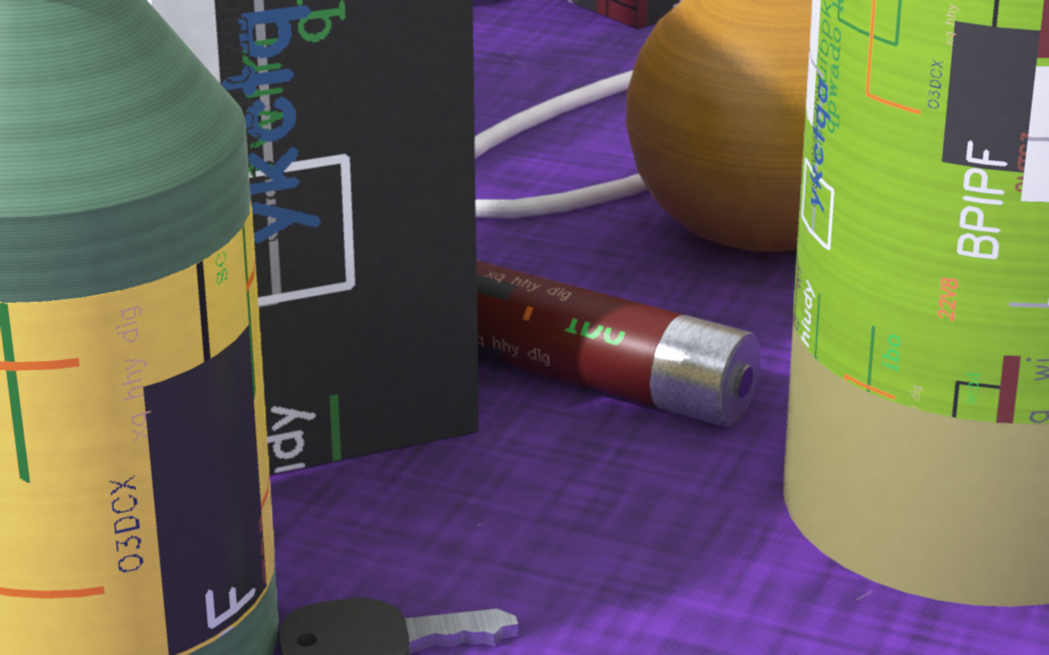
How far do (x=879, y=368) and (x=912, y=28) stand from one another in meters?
0.066

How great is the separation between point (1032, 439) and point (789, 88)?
0.137 metres

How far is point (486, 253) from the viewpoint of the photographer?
55.1cm

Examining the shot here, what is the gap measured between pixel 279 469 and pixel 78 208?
134 millimetres

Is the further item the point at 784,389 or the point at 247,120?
the point at 784,389

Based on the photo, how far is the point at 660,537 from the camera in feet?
1.437

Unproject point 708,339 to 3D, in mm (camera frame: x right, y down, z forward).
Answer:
(39, 3, 468)

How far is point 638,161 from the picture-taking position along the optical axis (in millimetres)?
542

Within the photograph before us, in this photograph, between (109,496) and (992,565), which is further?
(992,565)

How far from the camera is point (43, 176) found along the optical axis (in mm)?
334

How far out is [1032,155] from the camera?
0.374m

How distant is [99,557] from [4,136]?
7.3 cm

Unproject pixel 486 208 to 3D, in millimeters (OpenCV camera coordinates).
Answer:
(-10, -31, 566)

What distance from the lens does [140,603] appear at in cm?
36.9

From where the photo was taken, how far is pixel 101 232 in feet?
1.106

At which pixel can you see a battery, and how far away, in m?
(616,345), 0.475 m

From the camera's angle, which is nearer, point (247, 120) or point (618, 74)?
point (247, 120)

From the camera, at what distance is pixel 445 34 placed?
16.87 inches
